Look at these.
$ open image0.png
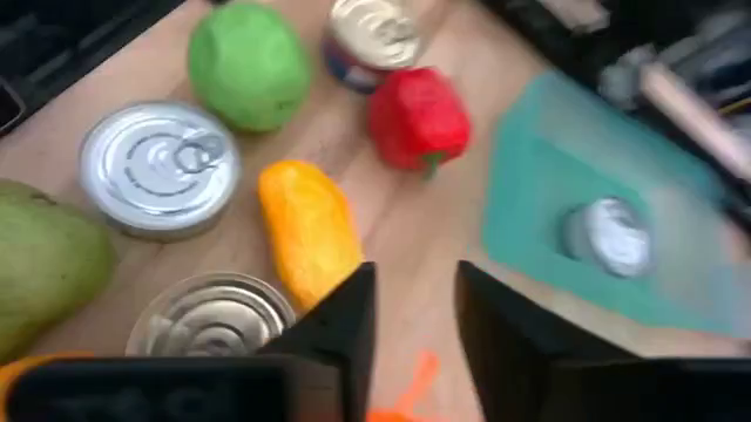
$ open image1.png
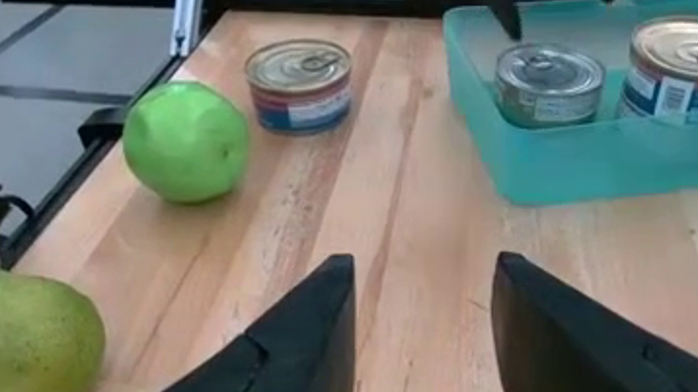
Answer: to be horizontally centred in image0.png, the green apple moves right.
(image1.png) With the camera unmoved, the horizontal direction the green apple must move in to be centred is right.
